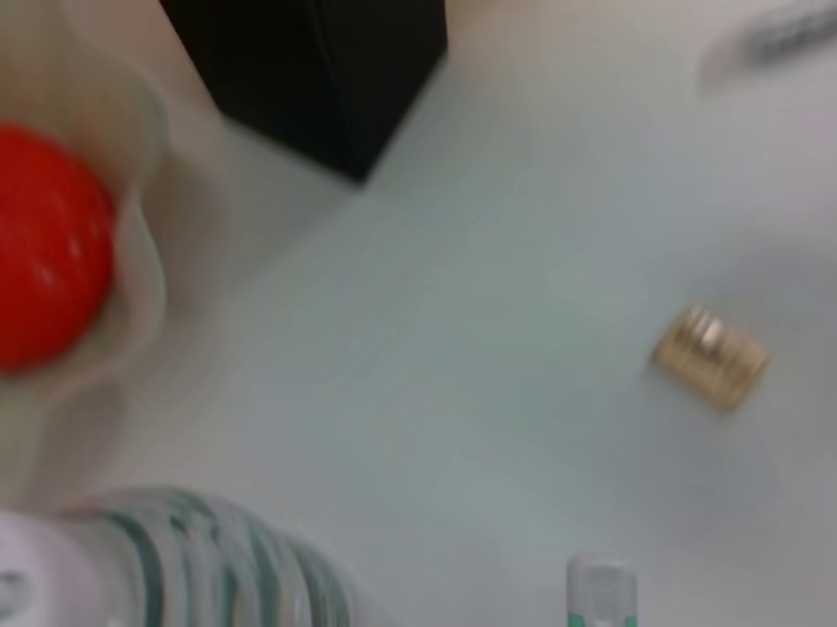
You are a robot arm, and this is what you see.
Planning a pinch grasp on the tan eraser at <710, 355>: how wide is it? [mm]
31 mm
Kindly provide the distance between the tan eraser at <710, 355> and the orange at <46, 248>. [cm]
22.4 cm
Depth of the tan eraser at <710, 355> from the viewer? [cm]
26.1 cm
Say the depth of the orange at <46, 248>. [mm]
271 mm
